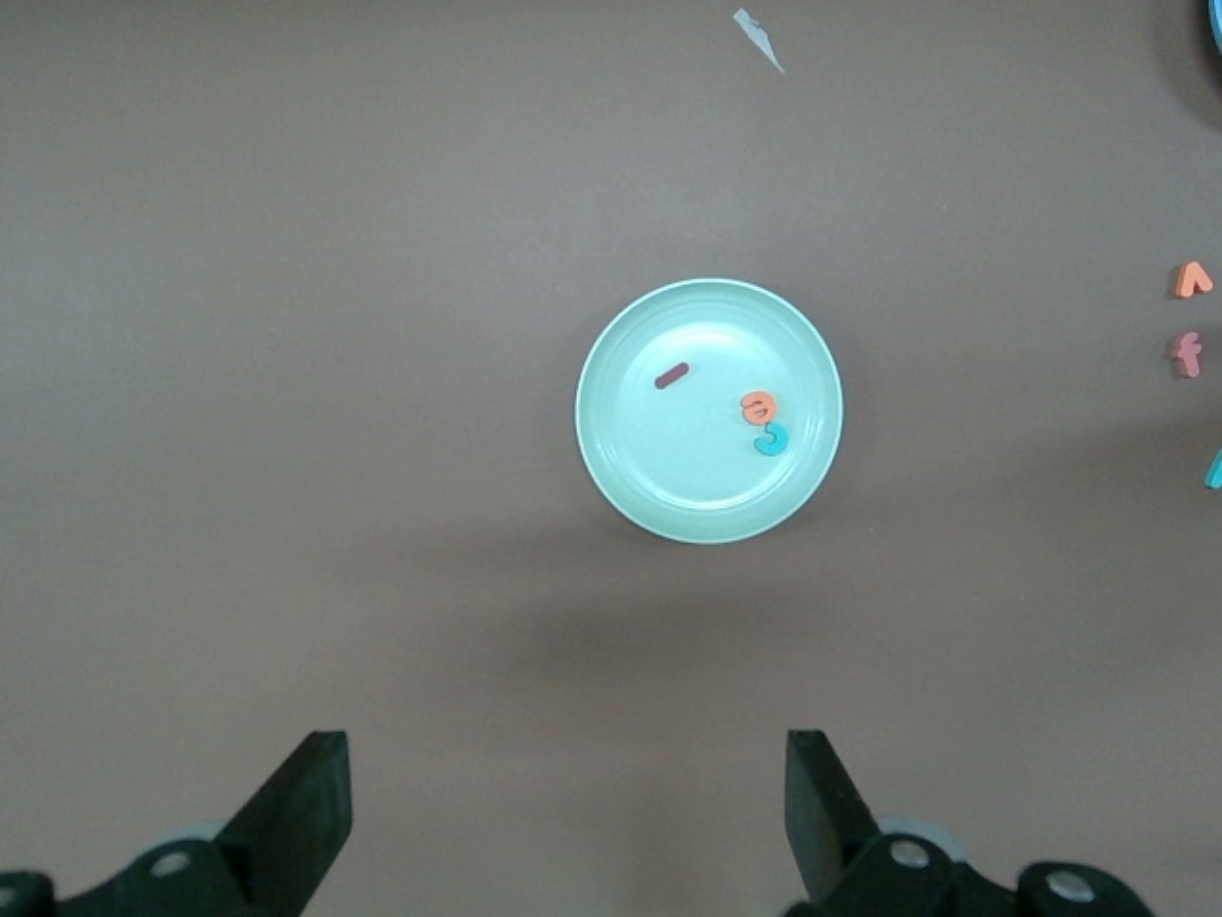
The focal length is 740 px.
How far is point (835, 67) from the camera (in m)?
0.535
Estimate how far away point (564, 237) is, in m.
0.558
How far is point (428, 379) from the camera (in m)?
0.577
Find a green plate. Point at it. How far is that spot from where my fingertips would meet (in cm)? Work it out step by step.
Where the fingertips would meet: at (570, 746), depth ≈ 16.4 cm
Green plate: at (676, 457), depth ≈ 57.2 cm
Ahead = object depth - fingertip depth = 57.2 - 16.4 = 40.8 cm
Right of the fingertips ≈ 5.7 cm
Down from the fingertips ≈ -7.0 cm
Straight-line distance = √(ahead² + right² + down²) = √(40.8² + 5.7² + (-7.0)²) = 41.8 cm
